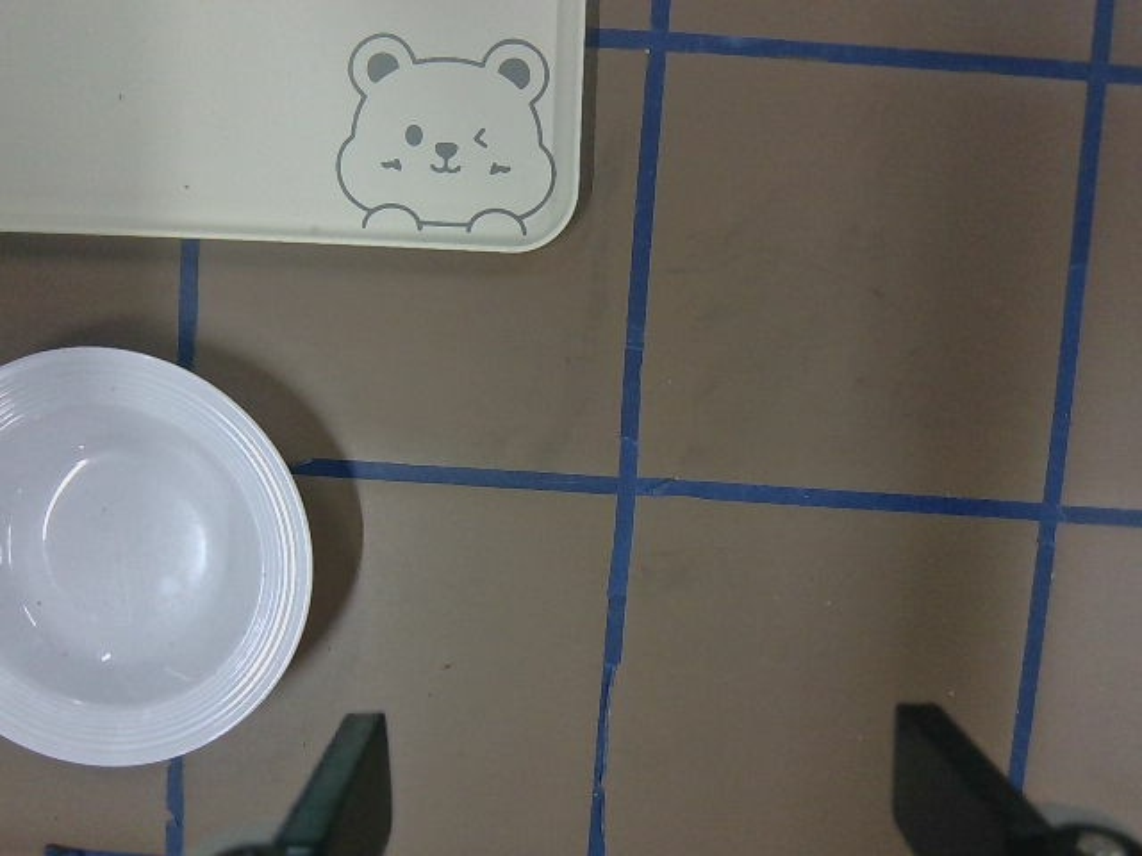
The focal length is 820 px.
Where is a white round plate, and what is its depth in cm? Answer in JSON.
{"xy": [124, 607], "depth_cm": 45.6}
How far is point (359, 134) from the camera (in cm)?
43.7
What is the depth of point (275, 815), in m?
0.47
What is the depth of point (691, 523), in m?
0.46
